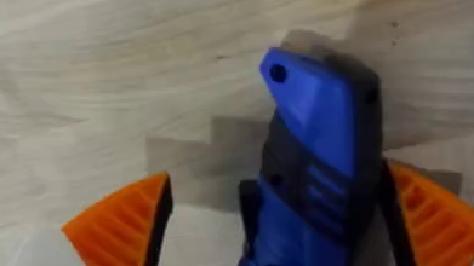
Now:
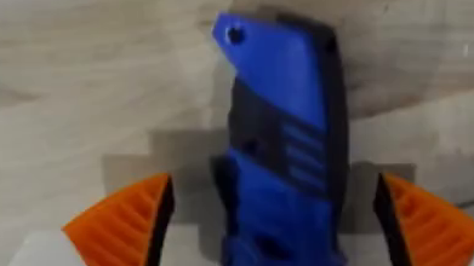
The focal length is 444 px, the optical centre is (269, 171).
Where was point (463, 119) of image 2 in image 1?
out of view
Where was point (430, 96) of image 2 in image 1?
[447, 134]
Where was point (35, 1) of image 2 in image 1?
[78, 38]
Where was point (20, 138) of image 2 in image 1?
[65, 154]
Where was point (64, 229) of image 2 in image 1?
on the gripper
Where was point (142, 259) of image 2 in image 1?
on the gripper
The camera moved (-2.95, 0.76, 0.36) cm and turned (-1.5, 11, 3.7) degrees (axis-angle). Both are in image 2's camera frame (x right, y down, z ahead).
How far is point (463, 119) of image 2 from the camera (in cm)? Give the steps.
Same point in image 1: out of view, so can't triangulate
Depth by eye: about 17.4 cm
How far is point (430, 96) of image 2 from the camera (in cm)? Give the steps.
Same point in image 1: (447, 134)
Lens distortion: small
Without the rotation = (447, 134) rotated by (1.5, -11, -3.7) degrees = (352, 116)
Parallax in x = 352 - 430 = -78 px
Pixels from centre = 352 - 269 = 83 px
Depth = (focal length * move right - pixels from centre * move ahead) / parallax = (444 * (-2.95) - 83 * 0.36) / (-78) = (-1309.8 - 29.88) / (-78) = -1339.68 / (-78) = 17.2 cm
